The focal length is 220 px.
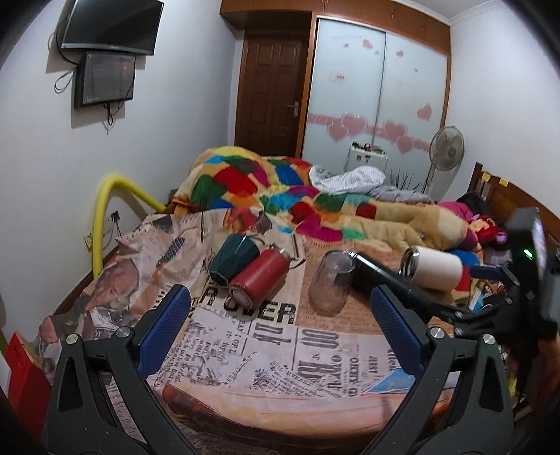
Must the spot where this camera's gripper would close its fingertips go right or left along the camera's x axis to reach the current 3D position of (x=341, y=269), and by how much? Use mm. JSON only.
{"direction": "right", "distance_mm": 95}

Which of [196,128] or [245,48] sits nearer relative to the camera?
[196,128]

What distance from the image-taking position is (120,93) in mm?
754

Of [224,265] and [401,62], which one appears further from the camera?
[401,62]

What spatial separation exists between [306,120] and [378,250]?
174.0 centimetres

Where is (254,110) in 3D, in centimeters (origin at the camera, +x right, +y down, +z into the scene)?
(-33.2, -150.3, 250.3)

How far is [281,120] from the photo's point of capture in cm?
252.1

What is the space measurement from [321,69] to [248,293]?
2.17 m

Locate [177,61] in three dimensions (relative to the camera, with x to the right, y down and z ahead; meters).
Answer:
(-0.824, -1.317, 1.199)

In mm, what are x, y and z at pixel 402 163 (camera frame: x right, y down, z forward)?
(1288, -656, 1945)

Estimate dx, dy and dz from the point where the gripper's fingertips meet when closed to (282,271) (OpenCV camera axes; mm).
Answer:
(3, 43, 236)

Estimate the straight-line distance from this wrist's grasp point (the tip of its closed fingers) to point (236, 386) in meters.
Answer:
0.21

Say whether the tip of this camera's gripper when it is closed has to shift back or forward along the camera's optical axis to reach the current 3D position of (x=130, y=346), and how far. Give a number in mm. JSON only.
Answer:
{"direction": "back", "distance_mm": 72}

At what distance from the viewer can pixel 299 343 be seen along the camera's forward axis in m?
0.29

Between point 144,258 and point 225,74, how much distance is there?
2.56 metres

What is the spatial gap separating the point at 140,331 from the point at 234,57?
3.12 meters

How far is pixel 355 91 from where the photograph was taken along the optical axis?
172.6 cm

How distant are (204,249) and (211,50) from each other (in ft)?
7.20

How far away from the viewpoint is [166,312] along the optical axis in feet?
0.27

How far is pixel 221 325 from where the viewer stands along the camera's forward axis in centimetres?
30.2

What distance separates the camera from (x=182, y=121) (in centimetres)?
159.4

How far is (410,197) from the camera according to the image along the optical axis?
2.636ft

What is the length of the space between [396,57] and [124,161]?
99.19 inches

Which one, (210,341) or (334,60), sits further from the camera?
(334,60)

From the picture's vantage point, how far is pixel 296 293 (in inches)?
14.63

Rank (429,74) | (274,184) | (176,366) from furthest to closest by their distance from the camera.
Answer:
1. (429,74)
2. (274,184)
3. (176,366)

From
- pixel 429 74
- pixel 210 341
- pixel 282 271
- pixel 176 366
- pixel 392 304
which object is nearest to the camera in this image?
pixel 392 304
